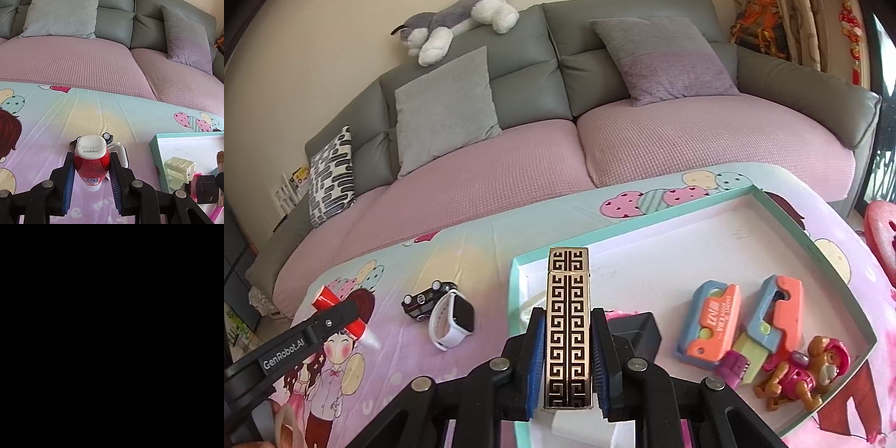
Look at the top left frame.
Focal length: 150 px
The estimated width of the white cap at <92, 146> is 24 millimeters.
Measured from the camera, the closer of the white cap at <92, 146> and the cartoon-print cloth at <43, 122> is the white cap.
